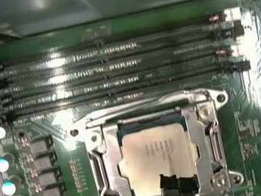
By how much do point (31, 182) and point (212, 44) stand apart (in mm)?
144

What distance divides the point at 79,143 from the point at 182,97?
0.235 ft

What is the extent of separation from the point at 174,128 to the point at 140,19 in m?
0.070

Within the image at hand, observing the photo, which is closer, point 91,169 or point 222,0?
point 222,0

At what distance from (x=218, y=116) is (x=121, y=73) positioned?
2.69 inches

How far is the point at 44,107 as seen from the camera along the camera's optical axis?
19.2cm

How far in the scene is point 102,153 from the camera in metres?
0.194

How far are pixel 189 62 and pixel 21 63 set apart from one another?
102 mm

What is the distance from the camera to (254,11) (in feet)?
0.585

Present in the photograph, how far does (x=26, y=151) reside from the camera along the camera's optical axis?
19.7 cm

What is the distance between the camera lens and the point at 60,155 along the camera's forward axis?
19.8 centimetres

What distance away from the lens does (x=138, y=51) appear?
183mm

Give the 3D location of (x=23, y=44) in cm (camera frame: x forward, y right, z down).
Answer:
(18.5, -6.4, -3.3)

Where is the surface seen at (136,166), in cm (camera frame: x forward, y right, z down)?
(19.0, 0.4, 4.2)

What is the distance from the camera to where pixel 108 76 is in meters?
0.187

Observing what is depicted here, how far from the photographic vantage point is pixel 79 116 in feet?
0.633

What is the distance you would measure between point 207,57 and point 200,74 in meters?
0.012

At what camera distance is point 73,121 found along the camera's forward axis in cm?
19.4

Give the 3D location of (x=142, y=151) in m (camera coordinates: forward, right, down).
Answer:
(0.188, 0.008, 0.033)
